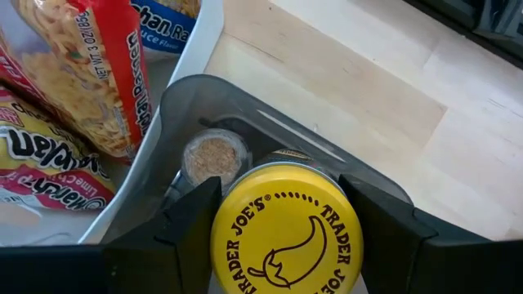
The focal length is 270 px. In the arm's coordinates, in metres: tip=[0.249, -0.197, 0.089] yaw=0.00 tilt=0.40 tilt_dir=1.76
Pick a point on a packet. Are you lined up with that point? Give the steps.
Packet: at (53, 176)
Going straight down, the gripper lands at: (285, 190)
Offset right in the picture ~ -0.122 m
Offset up in the picture ~ 0.002 m
Picture right, in the arm's axes = (cos(yaw), sin(yaw)) = (cos(0.00), sin(0.00)) = (1.000, 0.000)
Picture up, in the arm's axes = (-sin(yaw), cos(yaw)) = (0.000, 1.000)
Move = offset right * picture right + offset up * picture up = -0.122 * (1.000, 0.000) + 0.002 * (0.000, 1.000) = (-0.122, 0.002) m
New position = tip + move = (0.249, -0.197) + (-0.122, 0.002) = (0.127, -0.195) m
Distance to move = sqrt((-0.122)**2 + 0.002**2) = 0.122 m
Lined up (within 0.02 m)? 0.122 >= 0.02, so no
